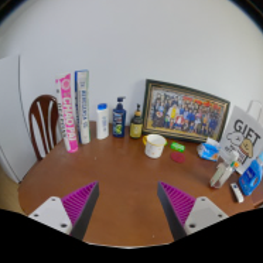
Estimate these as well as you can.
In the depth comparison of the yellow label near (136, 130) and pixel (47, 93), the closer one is the yellow label near (136, 130).
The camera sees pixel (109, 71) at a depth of 715 mm.
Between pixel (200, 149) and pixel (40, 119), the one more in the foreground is pixel (200, 149).
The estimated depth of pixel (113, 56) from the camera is 664 mm.
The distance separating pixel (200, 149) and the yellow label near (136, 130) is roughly 401 mm.
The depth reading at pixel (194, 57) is 597 mm.
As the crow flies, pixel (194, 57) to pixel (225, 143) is 581 mm.
